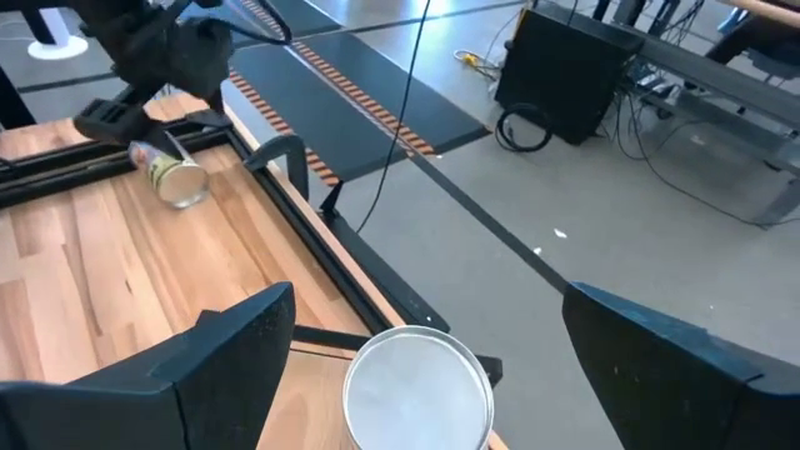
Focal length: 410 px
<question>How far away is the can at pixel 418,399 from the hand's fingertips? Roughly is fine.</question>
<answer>9 cm</answer>
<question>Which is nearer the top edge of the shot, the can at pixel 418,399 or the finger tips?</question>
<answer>the finger tips</answer>
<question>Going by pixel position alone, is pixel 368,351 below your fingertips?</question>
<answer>yes</answer>
